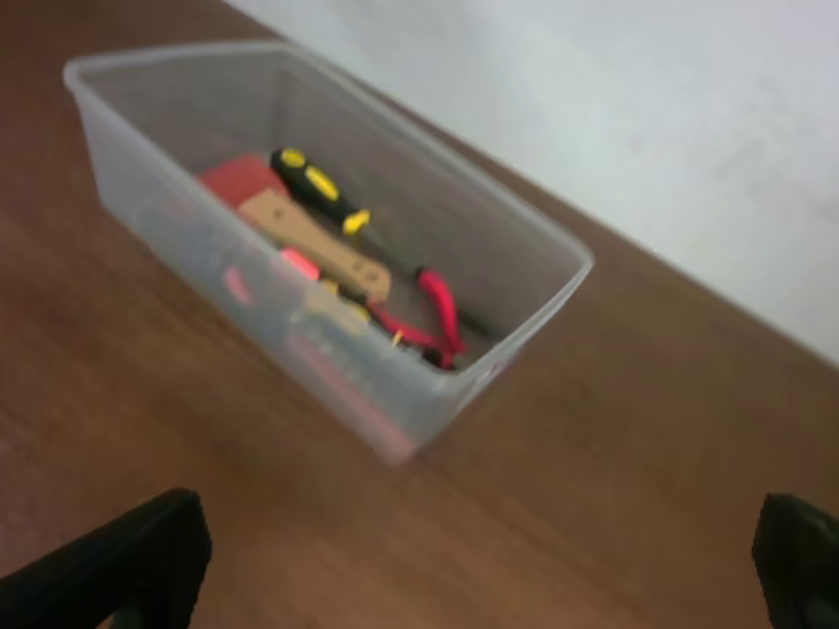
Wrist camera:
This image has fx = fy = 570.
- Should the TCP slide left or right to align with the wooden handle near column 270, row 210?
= left
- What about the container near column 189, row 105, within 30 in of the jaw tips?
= Yes
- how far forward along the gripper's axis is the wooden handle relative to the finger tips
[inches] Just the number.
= 14.2
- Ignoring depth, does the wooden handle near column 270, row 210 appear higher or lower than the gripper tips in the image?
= Higher
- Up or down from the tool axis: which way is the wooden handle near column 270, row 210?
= down
